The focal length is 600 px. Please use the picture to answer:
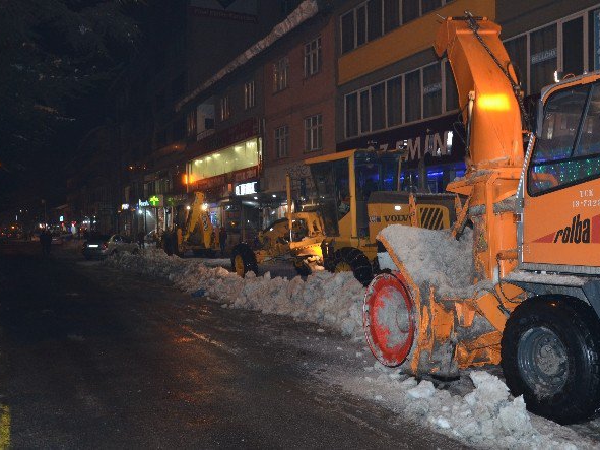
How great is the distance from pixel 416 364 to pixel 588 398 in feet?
7.07

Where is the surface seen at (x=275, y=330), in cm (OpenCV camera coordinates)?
(-43, 187, 1070)

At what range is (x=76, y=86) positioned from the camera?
11.7 metres

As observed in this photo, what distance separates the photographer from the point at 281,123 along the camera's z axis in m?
33.6

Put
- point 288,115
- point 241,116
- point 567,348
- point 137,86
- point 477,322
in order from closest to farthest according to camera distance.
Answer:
point 567,348 < point 477,322 < point 288,115 < point 241,116 < point 137,86

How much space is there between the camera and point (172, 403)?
652 cm

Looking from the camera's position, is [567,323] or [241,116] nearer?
[567,323]

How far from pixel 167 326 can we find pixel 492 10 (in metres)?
14.1

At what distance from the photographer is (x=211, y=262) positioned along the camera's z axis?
27357 mm

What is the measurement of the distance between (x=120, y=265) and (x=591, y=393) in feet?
80.9

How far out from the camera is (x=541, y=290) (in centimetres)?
581

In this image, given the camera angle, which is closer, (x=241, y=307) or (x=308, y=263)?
(x=241, y=307)

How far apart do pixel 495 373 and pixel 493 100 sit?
333 centimetres

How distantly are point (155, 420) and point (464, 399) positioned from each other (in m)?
3.04

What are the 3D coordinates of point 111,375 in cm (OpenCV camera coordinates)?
(-243, 193, 779)

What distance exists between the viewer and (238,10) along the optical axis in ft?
145

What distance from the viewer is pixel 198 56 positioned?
4997 cm

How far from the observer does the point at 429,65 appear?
21.9 meters

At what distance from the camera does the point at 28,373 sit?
26.1ft

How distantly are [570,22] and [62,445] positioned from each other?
16352 mm

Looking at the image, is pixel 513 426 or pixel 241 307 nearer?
pixel 513 426

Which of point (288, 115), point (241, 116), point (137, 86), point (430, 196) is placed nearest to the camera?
point (430, 196)

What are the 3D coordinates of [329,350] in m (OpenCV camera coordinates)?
(0.44, 1.86, 8.90)
